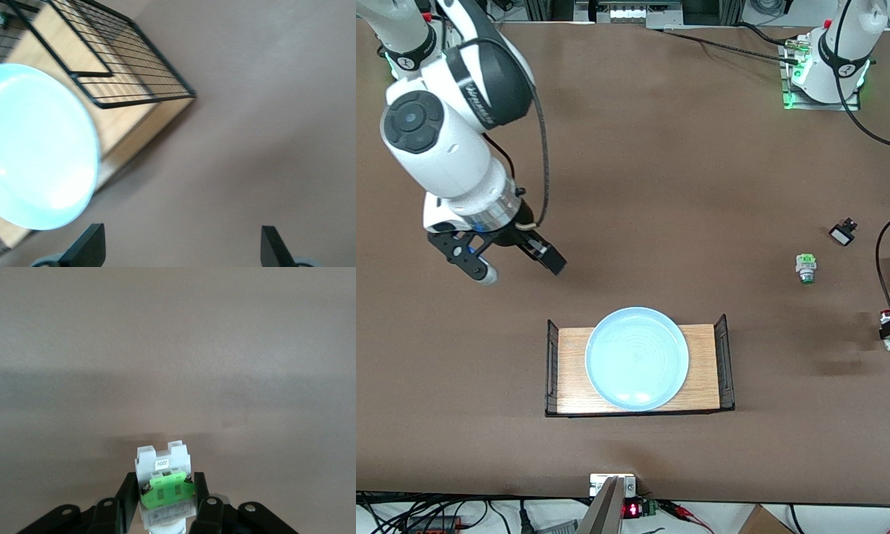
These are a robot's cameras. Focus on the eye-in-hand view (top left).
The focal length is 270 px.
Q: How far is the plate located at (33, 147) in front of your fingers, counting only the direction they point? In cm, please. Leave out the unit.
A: 14.2
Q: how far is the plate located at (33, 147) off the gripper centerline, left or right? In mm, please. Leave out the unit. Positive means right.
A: -181
